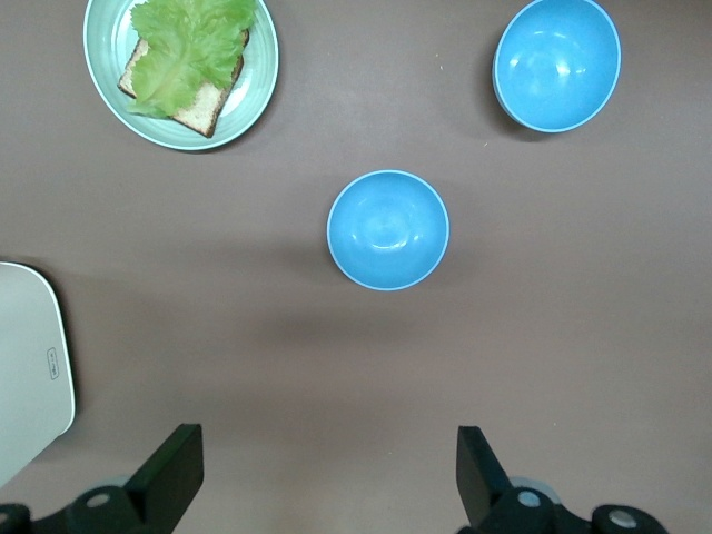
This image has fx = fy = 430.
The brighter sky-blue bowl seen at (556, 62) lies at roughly 48.3 centimeters from the camera.
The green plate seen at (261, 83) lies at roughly 47.5 centimeters from the camera.
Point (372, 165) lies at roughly 51.2 centimeters from the camera.
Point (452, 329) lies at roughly 56.3 centimeters from the camera.
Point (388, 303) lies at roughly 55.2 centimeters from the camera.
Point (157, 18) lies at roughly 43.3 centimeters from the camera.
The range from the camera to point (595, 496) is 63.4 centimeters.
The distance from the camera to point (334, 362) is 56.7 centimeters.
